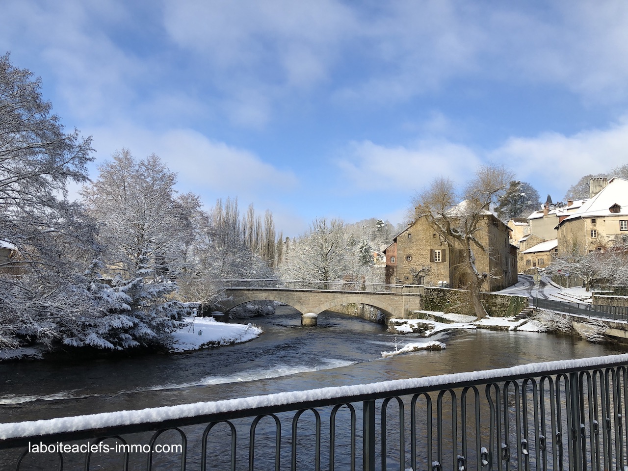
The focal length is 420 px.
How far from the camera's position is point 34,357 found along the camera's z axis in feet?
55.9

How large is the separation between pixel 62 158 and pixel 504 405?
1430 cm

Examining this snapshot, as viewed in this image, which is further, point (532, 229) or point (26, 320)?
point (532, 229)

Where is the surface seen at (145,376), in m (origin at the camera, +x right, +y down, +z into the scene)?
(-6.36, 5.32, 15.73)

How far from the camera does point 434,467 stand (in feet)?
10.1

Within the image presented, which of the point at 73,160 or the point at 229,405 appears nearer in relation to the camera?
the point at 229,405

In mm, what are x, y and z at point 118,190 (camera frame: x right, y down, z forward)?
(-15067, -3497, 32031)

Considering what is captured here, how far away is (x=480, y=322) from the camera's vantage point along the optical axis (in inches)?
1155

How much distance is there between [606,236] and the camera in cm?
4475

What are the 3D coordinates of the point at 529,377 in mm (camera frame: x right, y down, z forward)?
(1769, 1165, 3410)

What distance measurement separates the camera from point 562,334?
24875mm

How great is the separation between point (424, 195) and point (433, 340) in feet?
46.5

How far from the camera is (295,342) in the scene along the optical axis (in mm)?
24625

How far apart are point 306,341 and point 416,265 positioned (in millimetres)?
22696

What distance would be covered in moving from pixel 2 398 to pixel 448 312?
29359mm

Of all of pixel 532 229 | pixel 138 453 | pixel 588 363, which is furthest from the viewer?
pixel 532 229

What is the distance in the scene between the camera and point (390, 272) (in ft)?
165

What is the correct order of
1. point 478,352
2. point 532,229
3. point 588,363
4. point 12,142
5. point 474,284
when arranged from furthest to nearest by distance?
1. point 532,229
2. point 474,284
3. point 478,352
4. point 12,142
5. point 588,363

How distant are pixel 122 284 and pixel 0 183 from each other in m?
8.89

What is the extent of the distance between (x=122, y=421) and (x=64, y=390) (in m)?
13.8

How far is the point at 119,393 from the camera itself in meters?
13.1

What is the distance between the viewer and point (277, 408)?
239 cm
